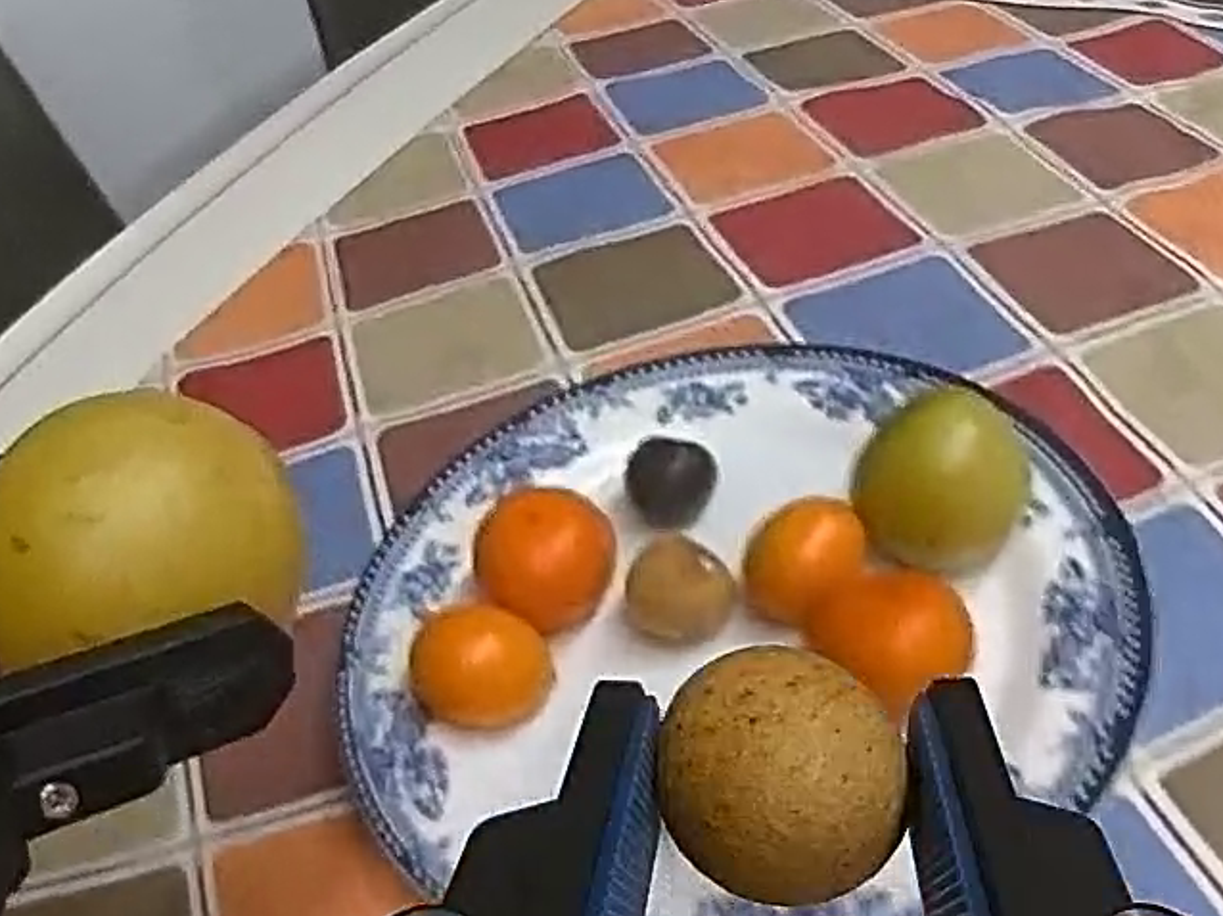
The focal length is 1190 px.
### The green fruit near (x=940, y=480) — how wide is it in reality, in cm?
5.1 cm

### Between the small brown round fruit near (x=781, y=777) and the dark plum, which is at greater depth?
the dark plum

